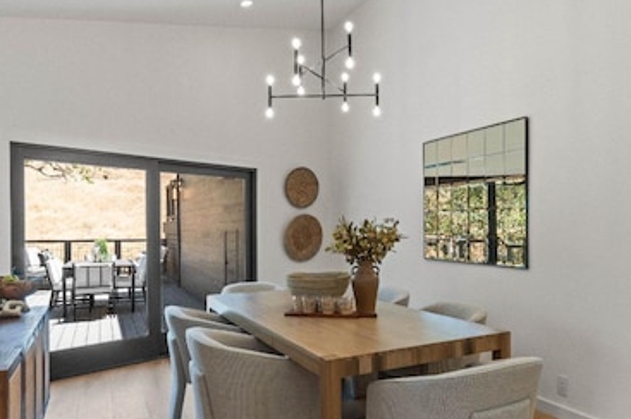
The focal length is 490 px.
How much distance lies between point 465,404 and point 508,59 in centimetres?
268

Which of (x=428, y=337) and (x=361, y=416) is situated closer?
(x=428, y=337)

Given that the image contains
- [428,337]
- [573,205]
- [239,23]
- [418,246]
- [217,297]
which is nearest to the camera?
[428,337]

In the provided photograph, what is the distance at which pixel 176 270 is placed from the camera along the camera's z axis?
17.2 ft

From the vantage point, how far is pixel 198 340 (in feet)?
7.79

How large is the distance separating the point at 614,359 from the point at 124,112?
4.52 m

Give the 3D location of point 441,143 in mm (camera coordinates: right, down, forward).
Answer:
(1103, -567, 4209)

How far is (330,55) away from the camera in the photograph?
610 cm

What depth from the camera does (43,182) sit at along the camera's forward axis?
15.1 ft

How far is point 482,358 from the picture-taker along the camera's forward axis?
326 centimetres

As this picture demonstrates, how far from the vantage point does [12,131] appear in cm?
442

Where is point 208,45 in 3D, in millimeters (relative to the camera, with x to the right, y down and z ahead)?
(-1043, -1671, 5481)

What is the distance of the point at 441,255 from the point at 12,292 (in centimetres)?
298

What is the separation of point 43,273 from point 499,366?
4096mm

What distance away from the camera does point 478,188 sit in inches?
148

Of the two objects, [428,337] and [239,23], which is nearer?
[428,337]

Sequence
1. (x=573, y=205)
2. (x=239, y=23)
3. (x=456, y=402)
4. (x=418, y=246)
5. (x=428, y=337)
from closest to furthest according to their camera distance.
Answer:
(x=456, y=402) → (x=428, y=337) → (x=573, y=205) → (x=418, y=246) → (x=239, y=23)

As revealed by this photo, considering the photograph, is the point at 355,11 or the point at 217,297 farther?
the point at 355,11

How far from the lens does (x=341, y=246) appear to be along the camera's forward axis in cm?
284

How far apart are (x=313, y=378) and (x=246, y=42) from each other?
13.9ft

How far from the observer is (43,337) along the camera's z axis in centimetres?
302

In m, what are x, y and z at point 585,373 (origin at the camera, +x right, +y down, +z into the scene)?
(1.69, 1.03, 2.80)

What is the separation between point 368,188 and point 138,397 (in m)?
2.93
